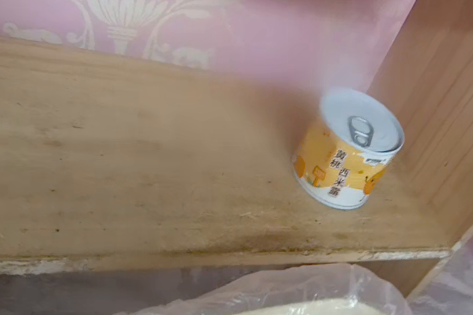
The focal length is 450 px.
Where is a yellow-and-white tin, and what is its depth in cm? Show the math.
Position in the image: (351, 142)
Endpoints: (317, 199), (374, 99)
Size in the image = √((374 - 317)² + (199 - 99)²) = 115 px
True size ≈ 9.2 cm
Depth = focal length · true size / size in the image = 450 · 9.2 / 115 = 36.0 cm
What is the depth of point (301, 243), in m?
0.333
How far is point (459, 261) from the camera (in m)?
0.733
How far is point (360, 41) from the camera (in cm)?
53.1
